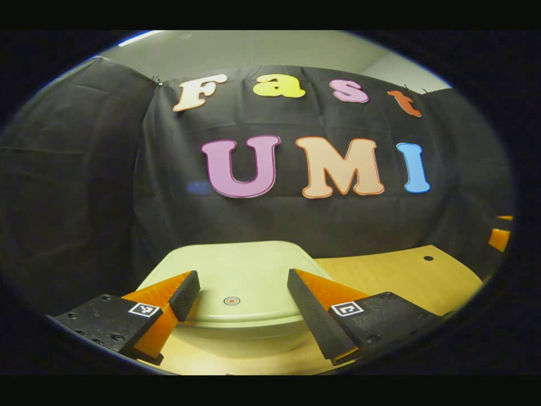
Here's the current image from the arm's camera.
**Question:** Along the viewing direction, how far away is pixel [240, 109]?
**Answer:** 68.4 centimetres

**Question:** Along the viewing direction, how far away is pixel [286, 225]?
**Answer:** 72.3 centimetres

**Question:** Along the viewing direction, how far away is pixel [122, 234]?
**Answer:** 55.2 centimetres

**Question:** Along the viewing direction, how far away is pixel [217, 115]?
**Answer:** 68.7 centimetres

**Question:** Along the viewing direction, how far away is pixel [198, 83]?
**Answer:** 71.3 centimetres

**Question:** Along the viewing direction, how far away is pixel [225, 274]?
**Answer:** 17.8 centimetres

